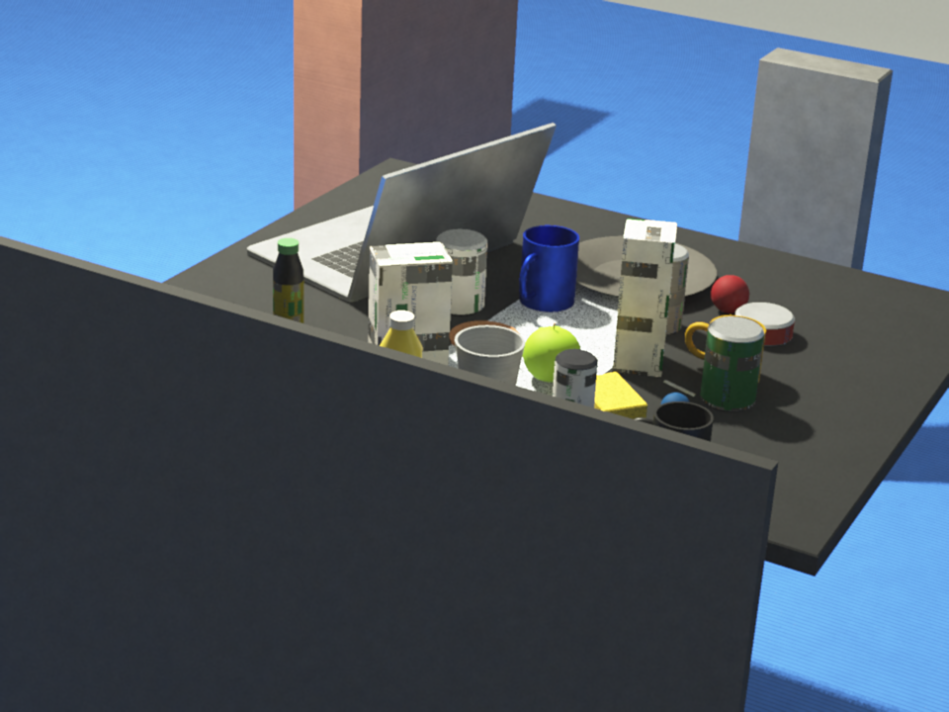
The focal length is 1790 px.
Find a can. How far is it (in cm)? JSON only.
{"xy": [466, 269], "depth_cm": 258.0}
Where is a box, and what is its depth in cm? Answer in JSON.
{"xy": [644, 297], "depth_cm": 241.9}
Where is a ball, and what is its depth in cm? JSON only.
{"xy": [730, 294], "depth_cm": 263.2}
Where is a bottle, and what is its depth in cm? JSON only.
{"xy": [288, 281], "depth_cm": 248.5}
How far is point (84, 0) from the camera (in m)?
6.90
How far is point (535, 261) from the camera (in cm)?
261.4
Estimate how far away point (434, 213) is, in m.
2.65
